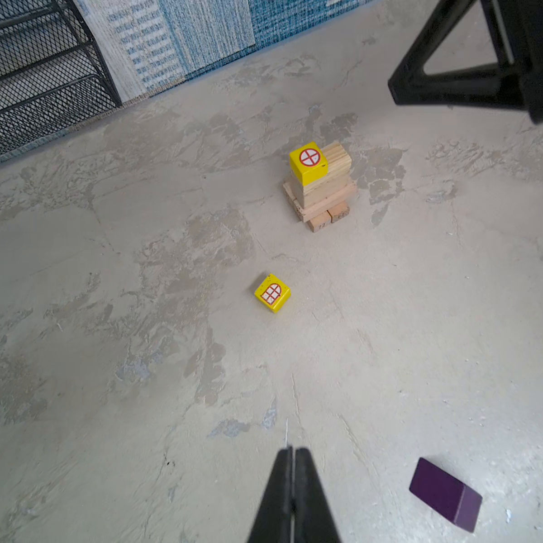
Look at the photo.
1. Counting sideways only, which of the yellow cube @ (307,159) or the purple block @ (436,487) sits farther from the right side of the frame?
the yellow cube
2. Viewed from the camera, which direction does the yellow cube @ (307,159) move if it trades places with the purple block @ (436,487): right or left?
right
